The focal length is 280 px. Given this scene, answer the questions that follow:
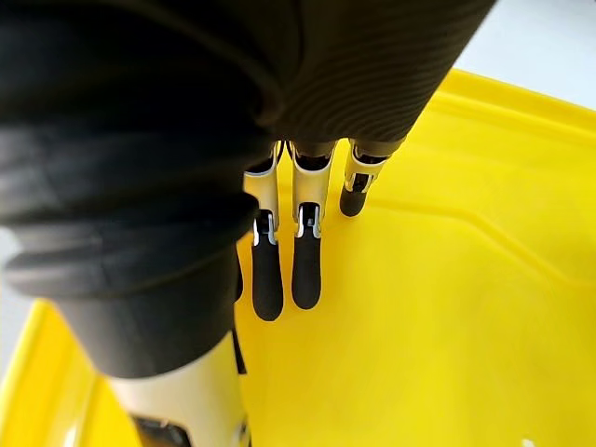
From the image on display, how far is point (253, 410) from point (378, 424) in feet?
0.182

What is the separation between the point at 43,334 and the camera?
0.118 meters

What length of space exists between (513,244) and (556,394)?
0.265ft

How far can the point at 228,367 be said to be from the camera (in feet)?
0.237

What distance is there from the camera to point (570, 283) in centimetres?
16.2

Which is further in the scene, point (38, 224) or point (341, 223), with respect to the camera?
point (341, 223)

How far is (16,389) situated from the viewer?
0.107 meters

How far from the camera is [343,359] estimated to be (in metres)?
0.130

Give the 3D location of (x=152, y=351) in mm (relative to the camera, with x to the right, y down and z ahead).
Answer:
(-28, 24, 57)

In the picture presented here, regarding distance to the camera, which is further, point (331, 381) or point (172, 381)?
point (331, 381)

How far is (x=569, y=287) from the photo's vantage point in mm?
161

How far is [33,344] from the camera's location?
0.377 feet

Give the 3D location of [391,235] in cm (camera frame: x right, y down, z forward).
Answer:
(5.8, 0.0, 16.0)

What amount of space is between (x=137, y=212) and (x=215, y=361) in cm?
4.0

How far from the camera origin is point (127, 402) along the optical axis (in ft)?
0.209

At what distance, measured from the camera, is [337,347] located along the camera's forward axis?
13.2cm

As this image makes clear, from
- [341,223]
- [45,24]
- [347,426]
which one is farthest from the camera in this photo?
[341,223]

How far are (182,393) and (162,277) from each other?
3.2 centimetres

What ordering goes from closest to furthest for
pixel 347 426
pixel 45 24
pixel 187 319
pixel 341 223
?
1. pixel 45 24
2. pixel 187 319
3. pixel 347 426
4. pixel 341 223

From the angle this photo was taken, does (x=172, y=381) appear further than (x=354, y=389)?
No

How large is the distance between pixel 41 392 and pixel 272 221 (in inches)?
4.84

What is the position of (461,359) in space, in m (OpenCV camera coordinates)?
(0.084, 0.061, 0.136)

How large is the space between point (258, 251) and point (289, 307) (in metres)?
0.031
